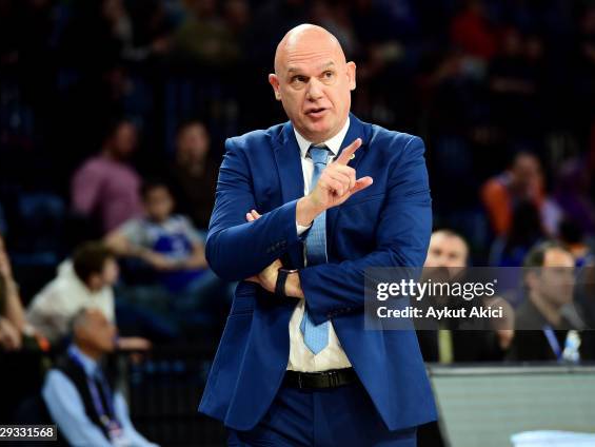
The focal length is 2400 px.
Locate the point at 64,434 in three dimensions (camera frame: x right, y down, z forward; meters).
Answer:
(-1.29, 1.17, 13.31)

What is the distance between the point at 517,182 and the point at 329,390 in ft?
49.2

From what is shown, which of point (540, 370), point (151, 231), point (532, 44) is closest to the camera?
point (540, 370)

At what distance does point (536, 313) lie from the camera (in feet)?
26.5

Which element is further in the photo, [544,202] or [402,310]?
[544,202]

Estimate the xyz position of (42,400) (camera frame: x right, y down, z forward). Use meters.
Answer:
(-1.44, 1.00, 13.53)

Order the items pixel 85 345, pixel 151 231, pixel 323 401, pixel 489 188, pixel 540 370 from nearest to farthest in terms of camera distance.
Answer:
pixel 323 401
pixel 540 370
pixel 85 345
pixel 151 231
pixel 489 188

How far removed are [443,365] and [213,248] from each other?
298 centimetres

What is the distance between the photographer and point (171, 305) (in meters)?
17.7

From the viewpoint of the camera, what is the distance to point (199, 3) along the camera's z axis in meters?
22.3

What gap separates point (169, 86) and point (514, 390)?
12138 mm

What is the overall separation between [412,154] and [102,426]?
6.67m

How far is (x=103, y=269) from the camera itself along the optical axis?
51.9 ft

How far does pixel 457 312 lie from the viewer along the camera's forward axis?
725 centimetres

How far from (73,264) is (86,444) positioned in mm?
2918

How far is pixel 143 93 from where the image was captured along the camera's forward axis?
20.7 metres

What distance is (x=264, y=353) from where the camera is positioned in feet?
21.8

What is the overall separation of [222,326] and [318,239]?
1095 centimetres

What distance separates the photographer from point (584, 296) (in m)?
8.22

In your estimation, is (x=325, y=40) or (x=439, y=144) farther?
(x=439, y=144)

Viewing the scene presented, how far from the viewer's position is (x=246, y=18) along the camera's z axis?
22955mm

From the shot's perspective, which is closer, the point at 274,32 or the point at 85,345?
the point at 85,345

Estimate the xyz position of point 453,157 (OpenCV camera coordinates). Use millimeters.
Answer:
(1520, -642, 23369)
